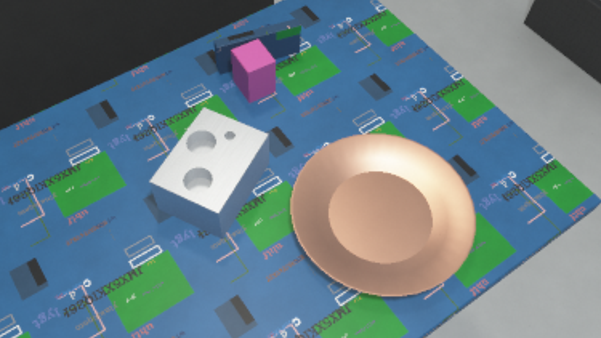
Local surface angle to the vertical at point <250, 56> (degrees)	89°
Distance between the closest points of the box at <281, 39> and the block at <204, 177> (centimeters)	12.3 cm
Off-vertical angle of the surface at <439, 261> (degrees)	65°
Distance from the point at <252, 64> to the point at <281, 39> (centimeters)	9.6 cm
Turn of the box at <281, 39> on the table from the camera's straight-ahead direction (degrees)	64°
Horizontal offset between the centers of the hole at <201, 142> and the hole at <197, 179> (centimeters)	5.8 cm
